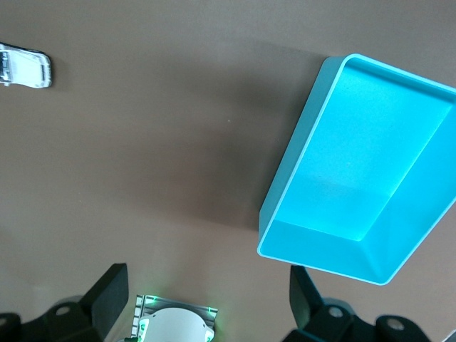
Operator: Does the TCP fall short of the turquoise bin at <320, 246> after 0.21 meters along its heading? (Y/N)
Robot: Y.
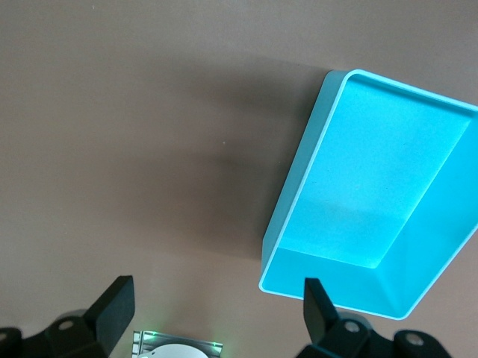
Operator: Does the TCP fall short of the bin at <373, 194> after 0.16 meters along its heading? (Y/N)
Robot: Y.
